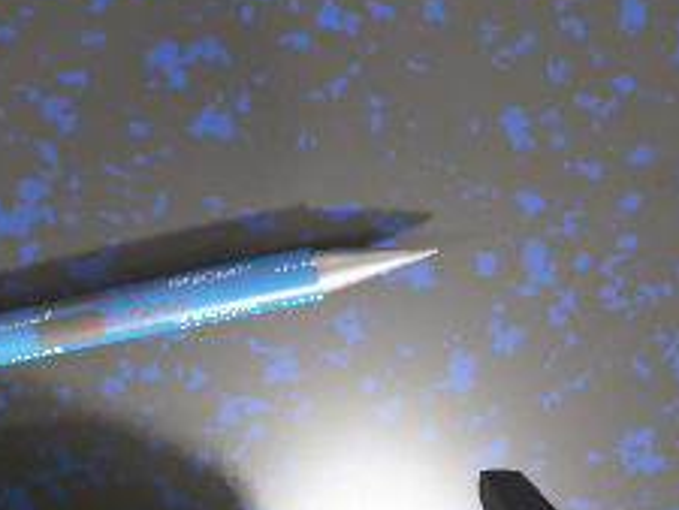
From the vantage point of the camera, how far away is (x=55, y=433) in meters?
0.234

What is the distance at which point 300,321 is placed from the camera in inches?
8.96

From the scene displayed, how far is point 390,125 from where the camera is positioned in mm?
213

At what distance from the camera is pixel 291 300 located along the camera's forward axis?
0.701 ft

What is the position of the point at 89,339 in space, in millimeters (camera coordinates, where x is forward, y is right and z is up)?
(214, -59, -20)

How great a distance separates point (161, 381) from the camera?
231mm

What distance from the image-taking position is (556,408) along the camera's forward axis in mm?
239

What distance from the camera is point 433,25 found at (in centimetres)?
20.7

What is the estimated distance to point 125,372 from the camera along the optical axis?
0.230 metres

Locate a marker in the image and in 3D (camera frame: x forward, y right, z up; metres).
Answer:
(149, 309), at (0.212, -0.044, -0.012)

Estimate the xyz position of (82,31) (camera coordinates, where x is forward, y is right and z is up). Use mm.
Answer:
(203, -58, 52)
